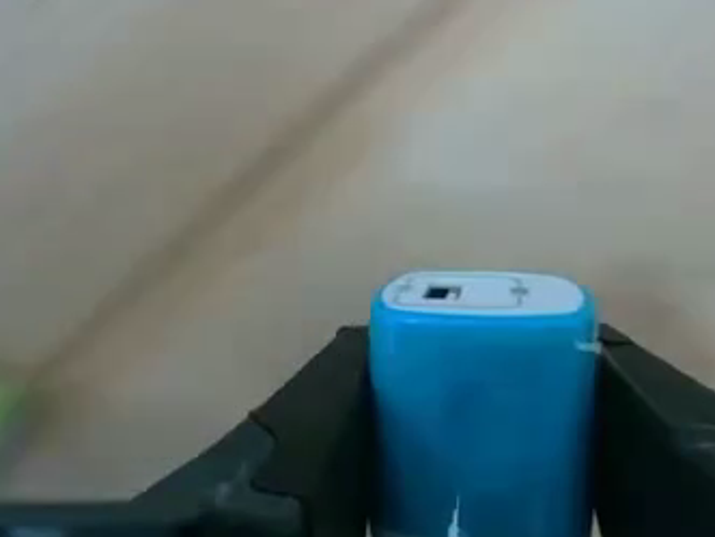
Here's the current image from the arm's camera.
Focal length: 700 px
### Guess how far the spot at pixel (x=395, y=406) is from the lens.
3 in

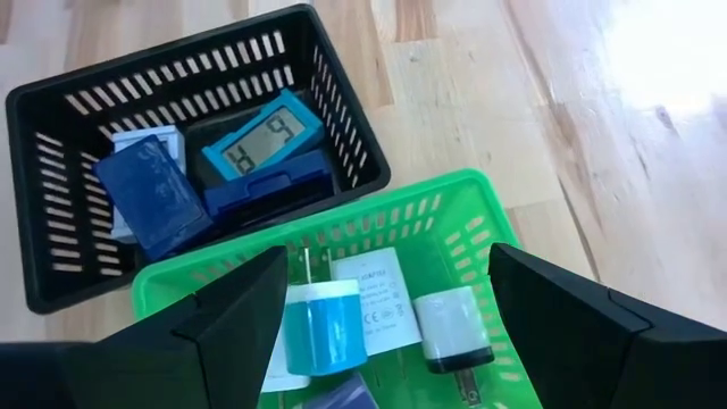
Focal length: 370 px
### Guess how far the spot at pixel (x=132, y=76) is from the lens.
7 in

